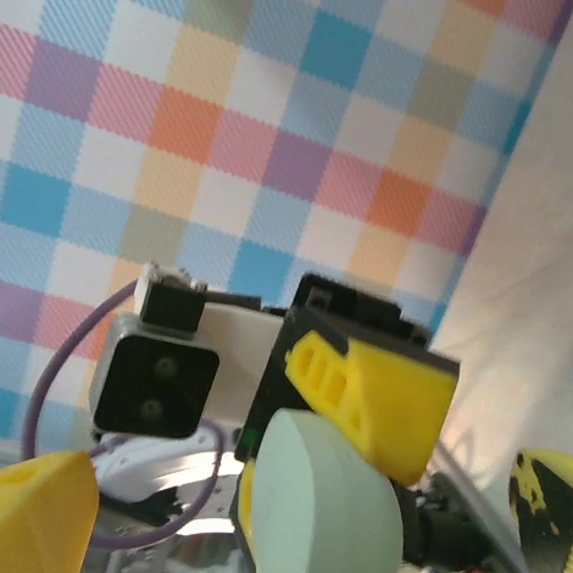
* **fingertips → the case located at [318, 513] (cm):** 1.5
